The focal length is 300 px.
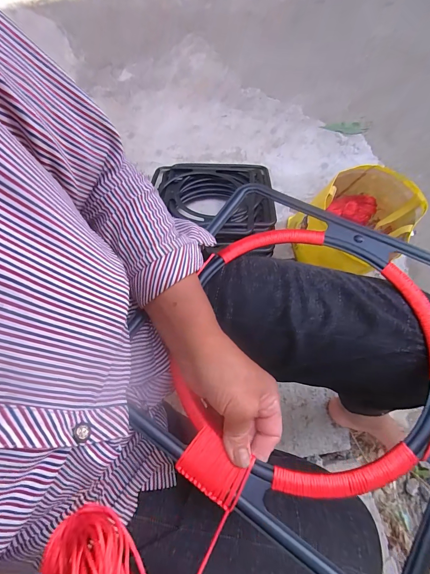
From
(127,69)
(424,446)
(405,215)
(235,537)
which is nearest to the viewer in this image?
(424,446)

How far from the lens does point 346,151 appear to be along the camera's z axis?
1046 mm

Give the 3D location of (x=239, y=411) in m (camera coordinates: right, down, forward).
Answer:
(0.019, 0.104, 0.254)

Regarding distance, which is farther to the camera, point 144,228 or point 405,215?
point 405,215

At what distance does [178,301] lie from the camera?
28.0cm

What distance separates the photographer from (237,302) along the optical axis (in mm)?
336

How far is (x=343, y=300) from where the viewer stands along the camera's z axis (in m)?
0.324

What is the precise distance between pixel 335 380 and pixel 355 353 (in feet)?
0.223

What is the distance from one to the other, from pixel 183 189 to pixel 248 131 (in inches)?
14.02

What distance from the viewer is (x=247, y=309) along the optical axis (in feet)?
1.097

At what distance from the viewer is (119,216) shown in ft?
0.948

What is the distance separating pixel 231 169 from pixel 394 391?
0.819 metres

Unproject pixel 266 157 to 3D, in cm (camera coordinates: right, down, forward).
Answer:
(17.1, -44.5, 104.4)

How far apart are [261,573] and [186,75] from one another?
1504mm

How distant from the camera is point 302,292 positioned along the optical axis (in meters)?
0.327

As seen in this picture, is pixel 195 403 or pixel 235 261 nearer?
pixel 195 403

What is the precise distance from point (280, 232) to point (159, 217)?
15.4 centimetres

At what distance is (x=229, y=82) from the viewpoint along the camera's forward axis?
1.199 meters

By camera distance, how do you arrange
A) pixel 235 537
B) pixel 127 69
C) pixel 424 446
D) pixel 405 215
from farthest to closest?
pixel 127 69 > pixel 405 215 > pixel 235 537 > pixel 424 446

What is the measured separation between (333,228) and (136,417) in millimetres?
302

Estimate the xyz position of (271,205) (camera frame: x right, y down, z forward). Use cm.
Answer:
(16.2, -24.2, 89.7)

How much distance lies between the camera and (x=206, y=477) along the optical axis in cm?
26.7

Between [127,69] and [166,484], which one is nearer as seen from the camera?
[166,484]
